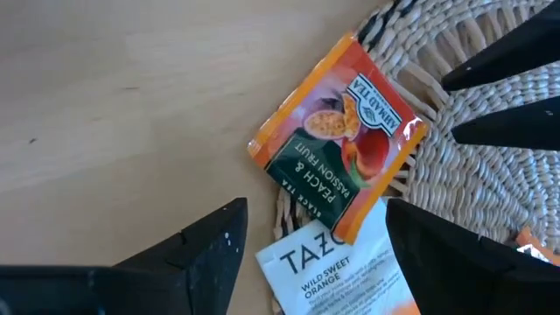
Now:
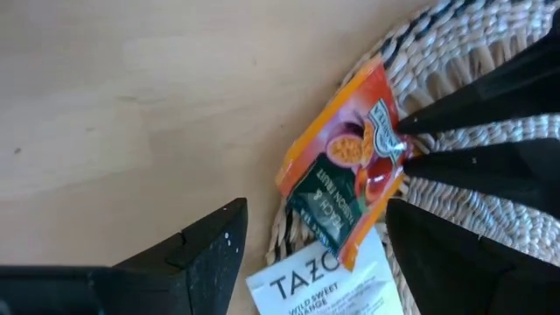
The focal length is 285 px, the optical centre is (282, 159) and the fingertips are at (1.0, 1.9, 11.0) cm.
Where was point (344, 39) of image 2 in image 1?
[331, 22]
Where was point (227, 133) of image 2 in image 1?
[223, 118]
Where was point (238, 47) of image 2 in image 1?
[230, 37]
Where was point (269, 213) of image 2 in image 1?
[272, 190]
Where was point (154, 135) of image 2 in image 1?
[156, 121]
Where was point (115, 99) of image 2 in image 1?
[117, 90]
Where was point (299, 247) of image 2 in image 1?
[306, 221]
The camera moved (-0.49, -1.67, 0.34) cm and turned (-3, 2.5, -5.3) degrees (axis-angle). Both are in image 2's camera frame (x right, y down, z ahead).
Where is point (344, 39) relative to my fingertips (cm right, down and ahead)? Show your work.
In image 1: (331, 22)
Lens distortion: small
With the camera's turn undone = (331, 22) rotated by (3, -2.5, 5.3) degrees = (333, 9)
Parallax in y = 9 − 39 = -30 px
Pixels from centre = 9 − 159 = -150 px
Depth = (focal length × move down − pixels from centre × move ahead) ÷ parallax = (285 × (-1.67) − (-150) × 0.34) ÷ (-30) = (-475.95 − (-51)) ÷ (-30) = -424.95 ÷ (-30) = 14.2 cm
Right of the camera = (x − centre x) × depth ÷ focal length = (344 − 282) × 14.2 ÷ 285 = 3.1 cm
Down from the camera = (y − centre y) × depth ÷ focal length = (39 − 159) × 14.2 ÷ 285 = -6.0 cm
Offset = (right, down, depth) − fingertips = (3.1, -6.0, 14.2) − (1.0, 1.9, 11.0) = (2.1, -7.9, 3.2) cm
If I closed now, would that point be between the fingertips? no
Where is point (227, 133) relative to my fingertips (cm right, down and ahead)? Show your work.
In image 1: (223, 118)
Lens distortion: small
With the camera's turn undone = (223, 118) rotated by (3, -2.5, 5.3) degrees = (214, 96)
Parallax in y = 96 − 133 = -37 px
Pixels from centre = 96 − 159 = -63 px
Depth = (focal length × move down − pixels from centre × move ahead) ÷ parallax = (285 × (-1.67) − (-63) × 0.34) ÷ (-37) = (-475.95 − (-21.42)) ÷ (-37) = -454.53 ÷ (-37) = 12.3 cm
Right of the camera = (x − centre x) × depth ÷ focal length = (227 − 282) × 12.3 ÷ 285 = -2.4 cm
Down from the camera = (y − centre y) × depth ÷ focal length = (133 − 159) × 12.3 ÷ 285 = -1.1 cm
Offset = (right, down, depth) − fingertips = (-2.4, -1.1, 12.3) − (1.0, 1.9, 11.0) = (-3.4, -3.0, 1.3) cm
If I closed now, would that point be between the fingertips? no
